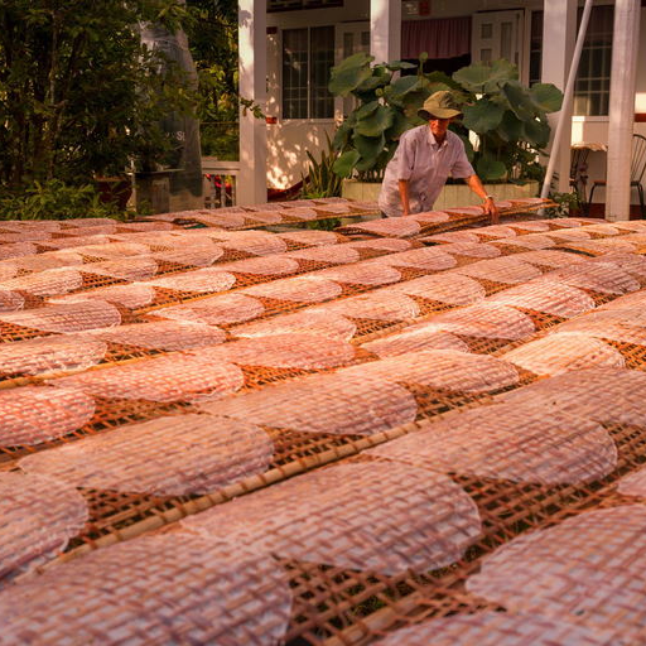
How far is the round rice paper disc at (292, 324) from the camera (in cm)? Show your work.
Edge pixels: (232, 329), (356, 331)
True size ≈ 25.6 cm
Size in the image = √((356 − 232)² + (331 − 329)²) = 124 px
Focal length ≈ 900 px
Distance from the camera = focal length × true size / size in the image = 900 × 25.6 / 124 = 185.8 cm
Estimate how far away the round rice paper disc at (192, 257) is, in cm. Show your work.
Edge pixels: (152, 256), (224, 251)
True size ≈ 22.1 cm
Size in the image = √((224 − 152)² + (256 − 251)²) = 72 px
Distance from the camera = focal length × true size / size in the image = 900 × 22.1 / 72 = 276.2 cm
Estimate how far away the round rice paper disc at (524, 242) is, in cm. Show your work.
Edge pixels: (494, 244), (553, 240)
True size ≈ 20.5 cm
Size in the image = √((553 − 494)² + (244 − 240)²) = 59 px
Distance from the camera = focal length × true size / size in the image = 900 × 20.5 / 59 = 312.7 cm
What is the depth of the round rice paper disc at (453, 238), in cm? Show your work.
Edge pixels: (420, 239), (478, 236)
True size ≈ 21.4 cm
Size in the image = √((478 − 420)² + (239 − 236)²) = 58 px
Distance from the camera = focal length × true size / size in the image = 900 × 21.4 / 58 = 332.1 cm
